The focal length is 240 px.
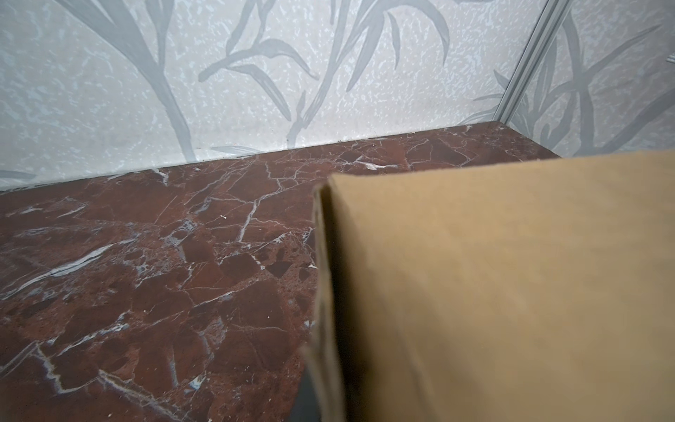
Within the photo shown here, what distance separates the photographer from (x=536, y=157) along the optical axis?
1.728 feet

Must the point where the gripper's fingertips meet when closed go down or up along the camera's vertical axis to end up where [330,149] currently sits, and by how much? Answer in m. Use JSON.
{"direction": "up", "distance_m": 0.170}

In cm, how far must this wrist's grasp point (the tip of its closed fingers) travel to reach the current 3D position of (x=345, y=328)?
4.7

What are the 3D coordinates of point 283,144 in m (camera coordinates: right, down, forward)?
(-0.117, -0.135, 0.526)

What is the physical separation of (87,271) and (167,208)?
114 millimetres

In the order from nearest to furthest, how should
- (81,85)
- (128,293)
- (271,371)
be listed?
(271,371)
(128,293)
(81,85)

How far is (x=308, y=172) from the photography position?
44.5 centimetres

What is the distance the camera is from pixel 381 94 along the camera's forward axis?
0.539 m

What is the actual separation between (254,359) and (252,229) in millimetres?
162

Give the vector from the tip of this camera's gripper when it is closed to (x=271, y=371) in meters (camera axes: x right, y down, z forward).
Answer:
(-0.061, 0.093, 0.129)

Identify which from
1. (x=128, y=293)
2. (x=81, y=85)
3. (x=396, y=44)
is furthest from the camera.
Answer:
(x=396, y=44)

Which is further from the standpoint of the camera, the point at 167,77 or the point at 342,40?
the point at 342,40

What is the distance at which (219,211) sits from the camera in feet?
1.198

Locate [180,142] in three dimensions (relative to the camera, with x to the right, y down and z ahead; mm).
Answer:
(-302, -121, 459)

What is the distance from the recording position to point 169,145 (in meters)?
0.454

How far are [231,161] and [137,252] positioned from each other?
213 millimetres

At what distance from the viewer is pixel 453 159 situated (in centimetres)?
50.5

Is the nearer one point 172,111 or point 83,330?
point 83,330

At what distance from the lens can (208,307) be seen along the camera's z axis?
263 millimetres

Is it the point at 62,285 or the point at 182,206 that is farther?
the point at 182,206

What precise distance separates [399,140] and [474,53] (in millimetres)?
261

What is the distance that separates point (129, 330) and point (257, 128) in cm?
37.2

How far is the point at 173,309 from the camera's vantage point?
0.852ft

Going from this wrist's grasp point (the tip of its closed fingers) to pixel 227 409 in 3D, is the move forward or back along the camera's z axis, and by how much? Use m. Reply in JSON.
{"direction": "forward", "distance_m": 0.109}

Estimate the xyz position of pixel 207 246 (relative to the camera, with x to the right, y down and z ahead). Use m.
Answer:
(-0.174, 0.047, 0.320)

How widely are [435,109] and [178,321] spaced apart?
2.172 ft

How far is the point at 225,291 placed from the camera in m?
0.277
